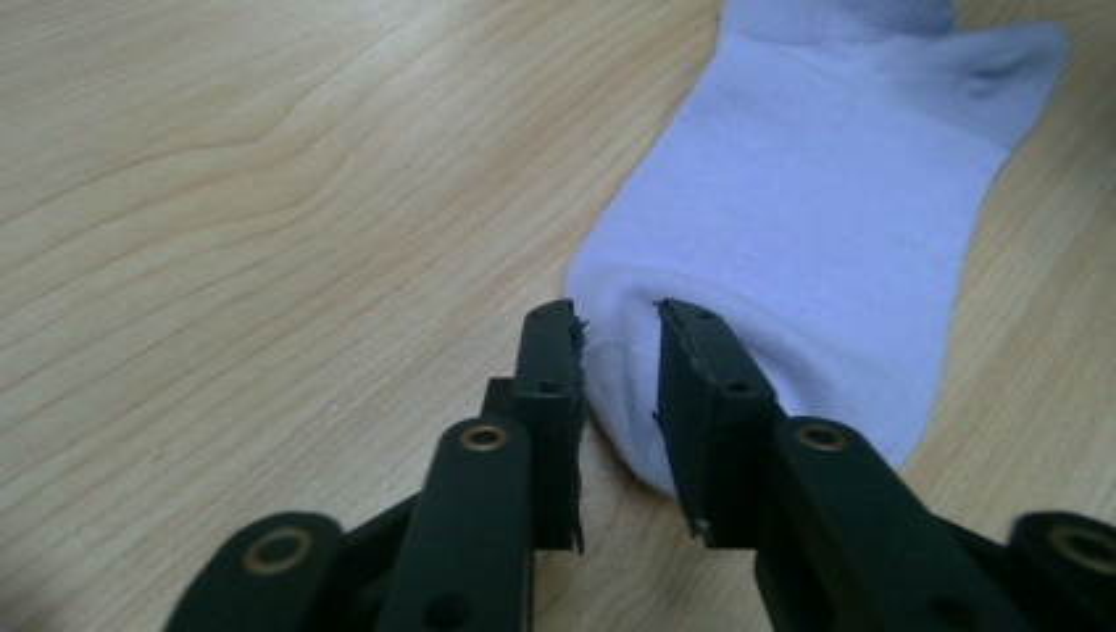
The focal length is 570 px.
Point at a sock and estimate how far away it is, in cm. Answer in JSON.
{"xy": [788, 217], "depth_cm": 14.4}
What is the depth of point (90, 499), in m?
0.10
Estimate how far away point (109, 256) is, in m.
0.13
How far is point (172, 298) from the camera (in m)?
0.12
